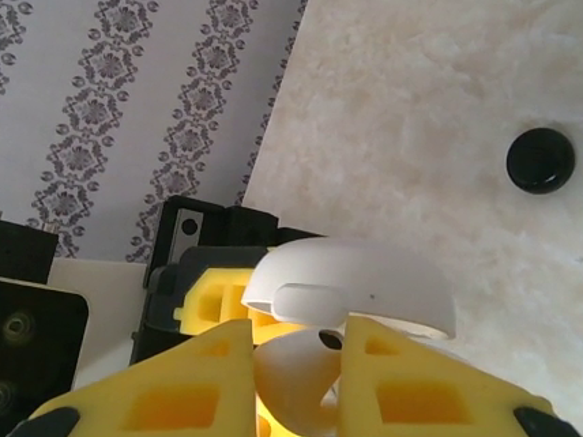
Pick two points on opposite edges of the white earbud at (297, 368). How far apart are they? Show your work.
True size: about 1.7 cm
Endpoints: (292, 431), (300, 331)
Size in the image = sqrt((300 - 292)^2 + (431 - 331)^2) = 100 px
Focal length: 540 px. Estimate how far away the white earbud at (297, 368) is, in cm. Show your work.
Depth = focal length * true size / size in the image = 540 * 1.7 / 100 = 9.2 cm
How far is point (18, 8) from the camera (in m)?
0.59
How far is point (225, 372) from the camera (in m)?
0.07
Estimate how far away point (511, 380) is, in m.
0.38
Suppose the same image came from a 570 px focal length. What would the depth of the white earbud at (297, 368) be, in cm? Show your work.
Depth = focal length * true size / size in the image = 570 * 1.7 / 100 = 9.7 cm
